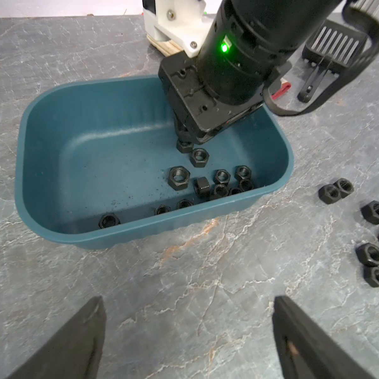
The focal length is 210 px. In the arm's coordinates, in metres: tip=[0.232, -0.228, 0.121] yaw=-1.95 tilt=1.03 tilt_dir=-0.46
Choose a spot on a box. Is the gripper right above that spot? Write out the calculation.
Box: pixel (124, 170)
Going straight down, the gripper lands at: (170, 318)
Gap right in the image: about -0.060 m
Gap up in the image: about 0.142 m
Image right, in the arm's axes = (cos(yaw), sin(yaw)) = (cos(-1.95), sin(-1.95)) = (-0.370, -0.929)
Image up, in the arm's axes = (-sin(yaw), cos(yaw)) = (0.929, -0.370)
Move = gap right * image right + gap up * image up = -0.060 * (-0.370, -0.929) + 0.142 * (0.929, -0.370) = (0.154, 0.003) m
Goal = tip + move = (0.232, -0.228) + (0.154, 0.003) = (0.386, -0.225) m
Distance to move = sqrt(0.154^2 + 0.003^2) = 0.154 m
Lined up (within 0.02 m)? 0.154 >= 0.02, so no
